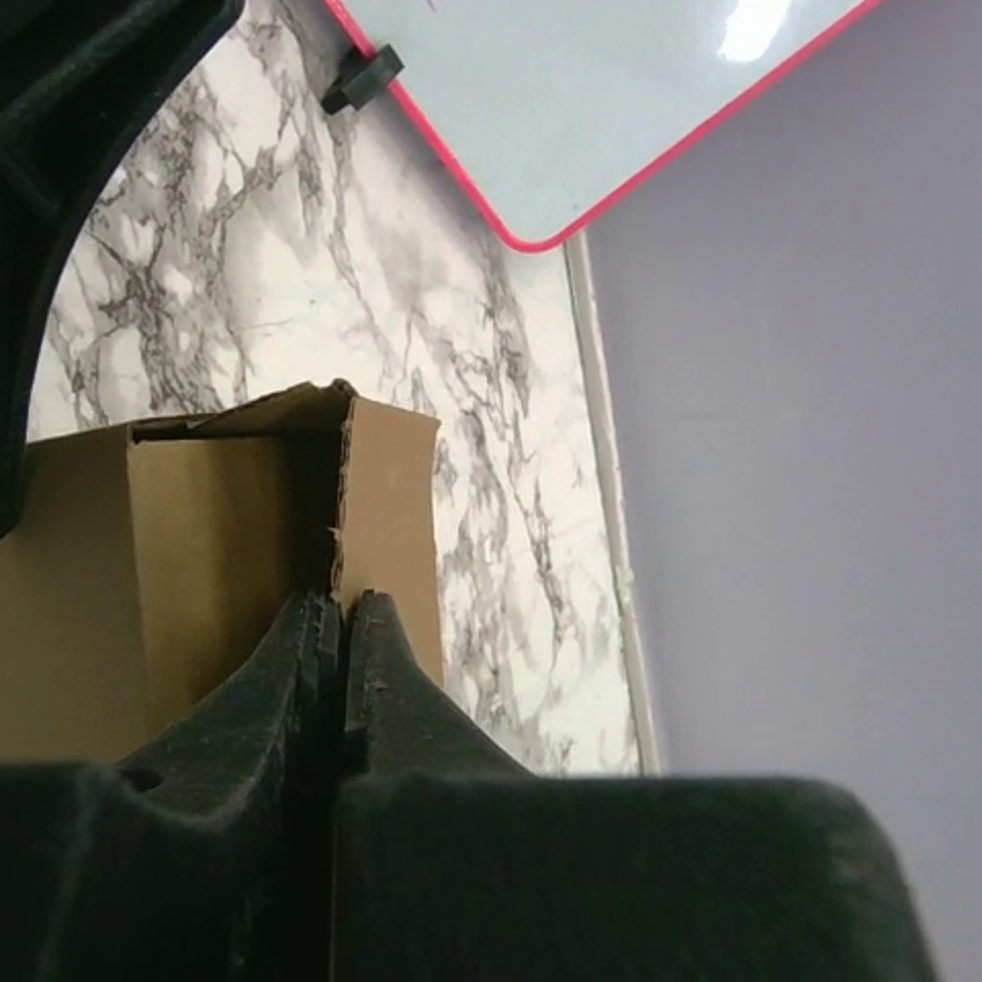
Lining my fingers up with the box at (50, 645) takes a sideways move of 0.059 m to the left.
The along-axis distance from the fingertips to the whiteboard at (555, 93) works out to 0.356 m.
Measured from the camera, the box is 0.173 m away.
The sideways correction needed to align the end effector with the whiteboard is 0.095 m to the right.
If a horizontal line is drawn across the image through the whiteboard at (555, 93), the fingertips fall below it.
